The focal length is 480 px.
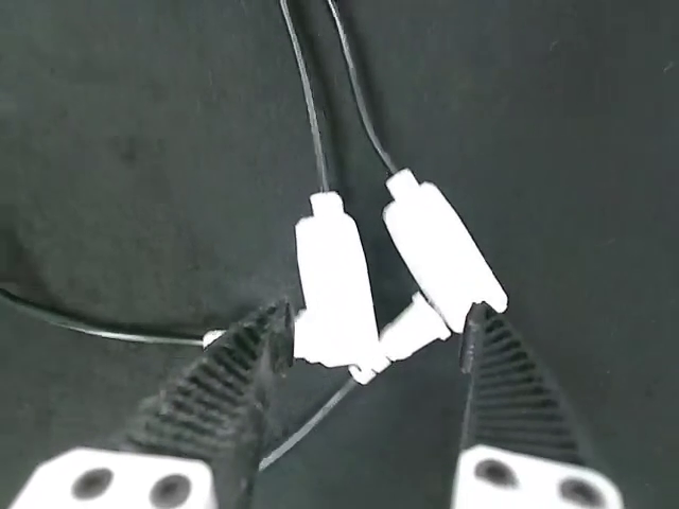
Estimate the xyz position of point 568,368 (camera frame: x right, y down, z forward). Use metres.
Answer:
(0.096, 0.050, 0.199)

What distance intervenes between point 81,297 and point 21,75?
3.17 inches

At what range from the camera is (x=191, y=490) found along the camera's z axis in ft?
0.24

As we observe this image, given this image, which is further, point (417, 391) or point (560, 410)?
point (417, 391)

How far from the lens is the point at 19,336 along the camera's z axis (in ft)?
0.58

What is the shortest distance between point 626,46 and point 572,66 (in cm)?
2.3

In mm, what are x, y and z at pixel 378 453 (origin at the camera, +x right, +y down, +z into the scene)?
(18, 84, 197)

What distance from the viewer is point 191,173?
0.587 ft

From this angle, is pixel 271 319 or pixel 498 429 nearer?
pixel 498 429

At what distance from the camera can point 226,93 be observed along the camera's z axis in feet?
0.58

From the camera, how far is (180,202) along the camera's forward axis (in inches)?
7.09

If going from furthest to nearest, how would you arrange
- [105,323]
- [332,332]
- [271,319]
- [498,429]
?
1. [105,323]
2. [332,332]
3. [271,319]
4. [498,429]

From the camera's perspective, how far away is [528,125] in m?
0.19

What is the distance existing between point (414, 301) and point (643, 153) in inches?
4.31

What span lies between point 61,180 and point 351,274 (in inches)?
4.31

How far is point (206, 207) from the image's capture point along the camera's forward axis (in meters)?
0.18

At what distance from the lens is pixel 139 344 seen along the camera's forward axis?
0.18 meters

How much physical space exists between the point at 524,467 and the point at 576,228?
0.14 m

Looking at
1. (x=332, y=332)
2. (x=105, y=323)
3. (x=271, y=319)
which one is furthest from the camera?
(x=105, y=323)

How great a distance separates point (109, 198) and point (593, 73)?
189 mm

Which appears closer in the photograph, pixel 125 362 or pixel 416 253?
pixel 416 253

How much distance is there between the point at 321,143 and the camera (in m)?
0.18

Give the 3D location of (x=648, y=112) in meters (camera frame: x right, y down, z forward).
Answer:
(0.124, -0.053, 0.190)
